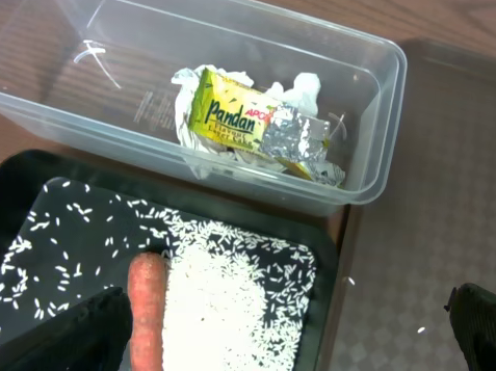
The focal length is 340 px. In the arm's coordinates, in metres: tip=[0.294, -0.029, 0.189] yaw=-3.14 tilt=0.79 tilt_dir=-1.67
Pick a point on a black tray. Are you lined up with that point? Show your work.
Black tray: at (15, 205)
Where the gripper would land if lowered vertically: (260, 301)
Gap right in the picture: about -0.202 m
Gap up in the picture: about 0.070 m
Picture right, in the arm's axes = (cos(yaw), sin(yaw)) = (cos(-3.14), sin(-3.14)) = (-1.000, -0.002)
Picture up, in the arm's axes = (-sin(yaw), cos(yaw)) = (0.002, -1.000)
Move = gap right * picture right + gap up * picture up = -0.202 * (-1.000, -0.002) + 0.070 * (0.002, -1.000) = (0.202, -0.070) m
Goal = tip + move = (0.294, -0.029) + (0.202, -0.070) = (0.496, -0.099) m
Length of the move = sqrt(0.202^2 + (-0.070)^2) = 0.214 m
Lined up (within 0.02 m)? 0.214 >= 0.02, so no
